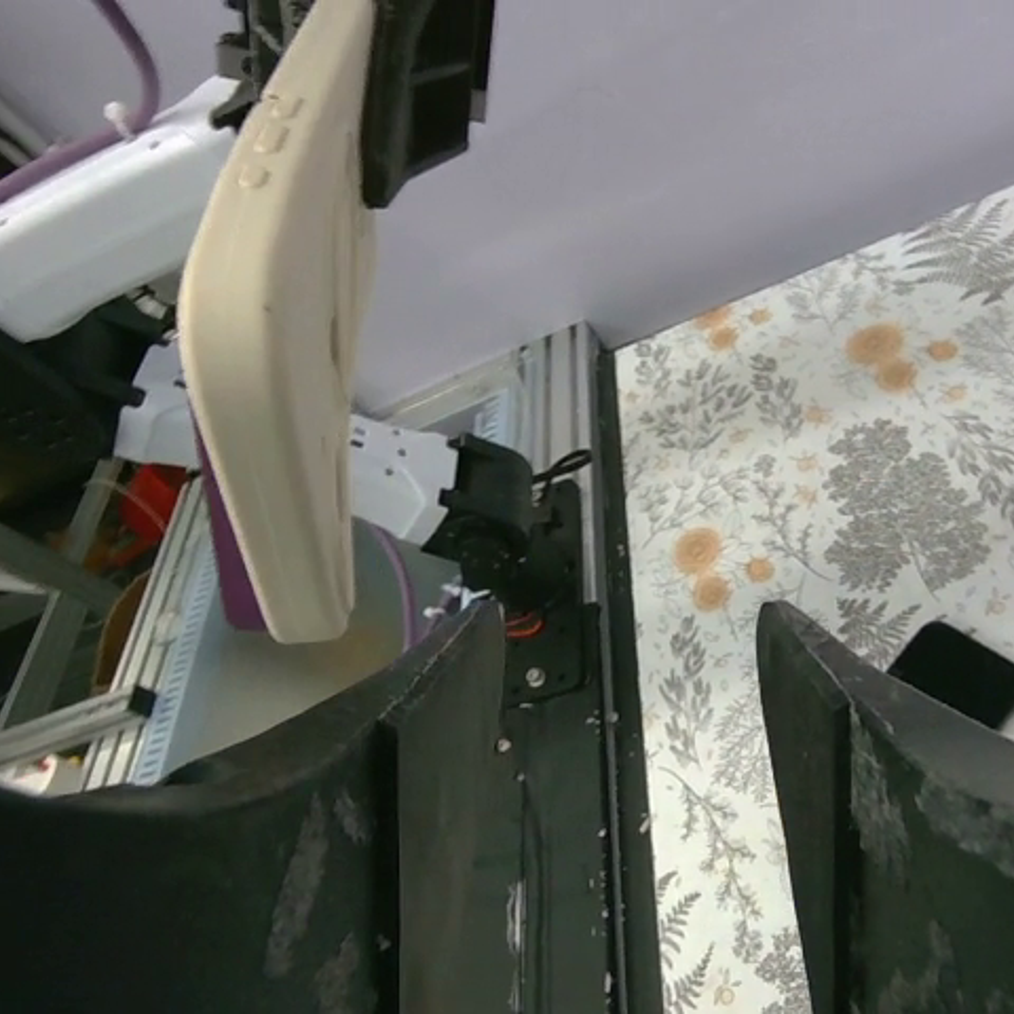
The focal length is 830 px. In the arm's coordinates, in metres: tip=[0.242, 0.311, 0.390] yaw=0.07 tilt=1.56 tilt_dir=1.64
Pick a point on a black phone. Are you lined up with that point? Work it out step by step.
Black phone: at (943, 660)
Going straight down, the gripper lands at: (942, 982)
Error right in the image ≈ 0.041 m
Error up in the image ≈ 0.167 m
Image right, in the arm's axes = (cos(yaw), sin(yaw)) = (cos(0.07), sin(0.07)) = (0.998, 0.070)
Image up, in the arm's axes = (-sin(yaw), cos(yaw)) = (-0.070, 0.998)
Move = error right × image right + error up × image up = 0.041 × (0.998, 0.070) + 0.167 × (-0.070, 0.998) = (0.029, 0.170) m
New position = tip + move = (0.242, 0.311) + (0.029, 0.170) = (0.271, 0.481) m
Distance to move = √(0.029² + 0.170²) = 0.172 m
Lined up (within 0.02 m)? 0.172 ≥ 0.02, so no
